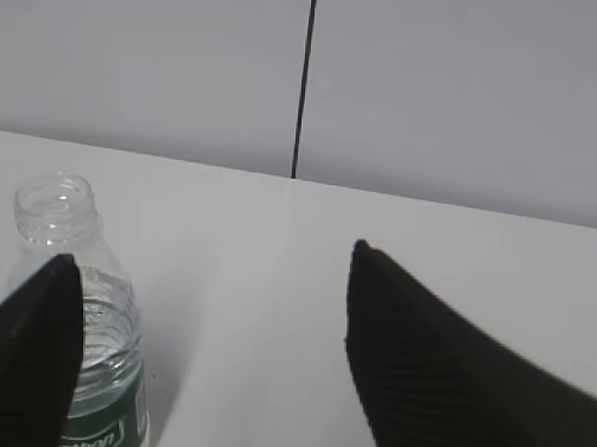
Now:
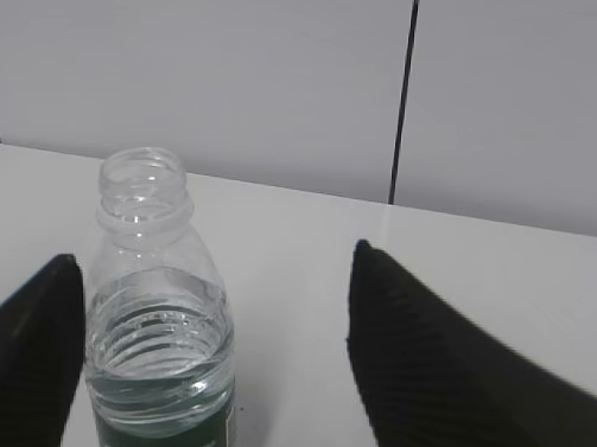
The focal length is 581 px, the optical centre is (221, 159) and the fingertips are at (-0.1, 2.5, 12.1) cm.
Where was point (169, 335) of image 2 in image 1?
[86, 325]
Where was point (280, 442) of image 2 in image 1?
[186, 402]
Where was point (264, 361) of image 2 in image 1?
[172, 329]
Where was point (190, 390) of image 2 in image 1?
[106, 375]
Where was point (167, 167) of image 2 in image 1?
[77, 190]
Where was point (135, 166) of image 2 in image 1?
[48, 187]
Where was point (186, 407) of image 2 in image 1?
[103, 389]
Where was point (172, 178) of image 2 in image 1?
[83, 202]
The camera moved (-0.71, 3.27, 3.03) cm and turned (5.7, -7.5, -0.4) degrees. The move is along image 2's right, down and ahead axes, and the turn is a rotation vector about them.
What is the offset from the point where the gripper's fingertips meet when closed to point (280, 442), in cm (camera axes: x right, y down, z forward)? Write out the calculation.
Same point in image 1: (186, 402)
Lens distortion: small
Corrected for the turn = (186, 402) rotated by (-5.7, 7.5, 0.4) degrees = (260, 473)
Parallax in y = 473 - 442 = 31 px
Pixels from centre = 473 - 159 = 314 px
Depth = (focal length · move down - pixels from centre · move ahead) / parallax = (581 · 3.27 - 314 · 3.03) / 31 = (1899.87 - 951.42) / 31 = 948.45 / 31 = 30.6 cm
Right of the camera = (x - centre x) · depth / focal length = (280 - 221) · 30.6 / 581 = 3.1 cm
Down from the camera = (y - centre y) · depth / focal length = (442 - 159) · 30.6 / 581 = 14.9 cm
Offset = (right, down, depth) - fingertips = (3.1, 14.9, 30.6) - (-0.1, 2.5, 12.1) = (3.2, 12.4, 18.5) cm
Would the fingertips close on that exact spot? no
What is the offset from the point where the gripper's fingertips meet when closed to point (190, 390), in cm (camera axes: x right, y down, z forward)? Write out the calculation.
Same point in image 1: (106, 375)
Lens distortion: small
Corrected for the turn = (106, 375) rotated by (-5.7, 7.5, 0.4) degrees = (179, 438)
Parallax in y = 438 - 390 = 48 px
Pixels from centre = 438 - 159 = 279 px
Depth = (focal length · move down - pixels from centre · move ahead) / parallax = (581 · 3.27 - 279 · 3.03) / 48 = (1899.87 - 845.37) / 48 = 1054.5 / 48 = 22.0 cm
Right of the camera = (x - centre x) · depth / focal length = (190 - 221) · 22.0 / 581 = -1.2 cm
Down from the camera = (y - centre y) · depth / focal length = (390 - 159) · 22.0 / 581 = 8.7 cm
Offset = (right, down, depth) - fingertips = (-1.2, 8.7, 22.0) - (-0.1, 2.5, 12.1) = (-1.1, 6.2, 9.9) cm
Would the fingertips close on that exact spot? no
